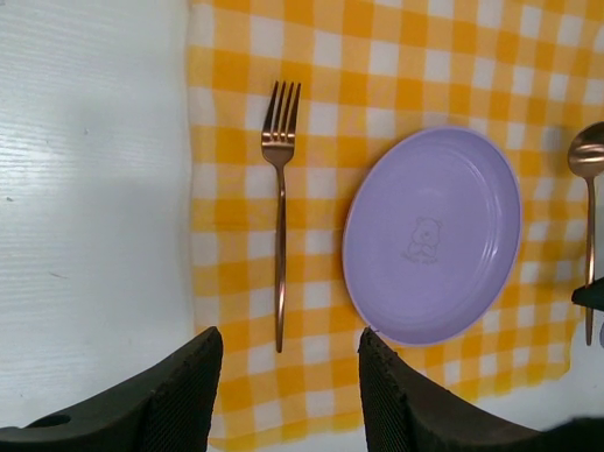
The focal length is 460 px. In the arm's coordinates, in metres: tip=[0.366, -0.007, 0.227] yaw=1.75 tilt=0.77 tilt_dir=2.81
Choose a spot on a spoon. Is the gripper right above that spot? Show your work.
Spoon: at (597, 146)
Where the gripper would land: (175, 245)
Gap right in the picture ≈ 0.384 m
Gap up in the picture ≈ 0.081 m
Picture right, in the arm's axes = (cos(yaw), sin(yaw)) = (cos(1.75), sin(1.75)) = (-0.178, 0.984)
Picture up, in the arm's axes = (-sin(yaw), cos(yaw)) = (-0.984, -0.178)
Move = gap right * picture right + gap up * picture up = 0.384 * (-0.178, 0.984) + 0.081 * (-0.984, -0.178) = (-0.148, 0.363) m
Goal = tip + move = (0.366, -0.007) + (-0.148, 0.363) = (0.218, 0.356) m
Length of the move = sqrt((-0.148)^2 + 0.363^2) = 0.392 m
Lined up (within 0.02 m)? 0.392 >= 0.02, so no
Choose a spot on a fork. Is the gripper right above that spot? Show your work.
Fork: at (278, 133)
Where the gripper would land: (175, 245)
Gap right in the picture ≈ 0.078 m
Gap up in the picture ≈ 0.082 m
Picture right, in the arm's axes = (cos(yaw), sin(yaw)) = (cos(1.75), sin(1.75)) = (-0.178, 0.984)
Picture up, in the arm's axes = (-sin(yaw), cos(yaw)) = (-0.984, -0.178)
Move = gap right * picture right + gap up * picture up = 0.078 * (-0.178, 0.984) + 0.082 * (-0.984, -0.178) = (-0.095, 0.062) m
Goal = tip + move = (0.366, -0.007) + (-0.095, 0.062) = (0.271, 0.055) m
Length of the move = sqrt((-0.095)^2 + 0.062^2) = 0.113 m
Lined up (within 0.02 m)? 0.113 >= 0.02, so no
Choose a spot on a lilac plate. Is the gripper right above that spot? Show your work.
Lilac plate: at (434, 221)
Where the gripper would land: (175, 245)
Gap right in the picture ≈ 0.235 m
Gap up in the picture ≈ 0.010 m
Picture right, in the arm's axes = (cos(yaw), sin(yaw)) = (cos(1.75), sin(1.75)) = (-0.178, 0.984)
Picture up, in the arm's axes = (-sin(yaw), cos(yaw)) = (-0.984, -0.178)
Move = gap right * picture right + gap up * picture up = 0.235 * (-0.178, 0.984) + 0.010 * (-0.984, -0.178) = (-0.052, 0.229) m
Goal = tip + move = (0.366, -0.007) + (-0.052, 0.229) = (0.314, 0.222) m
Length of the move = sqrt((-0.052)^2 + 0.229^2) = 0.235 m
Lined up (within 0.02 m)? 0.235 >= 0.02, so no
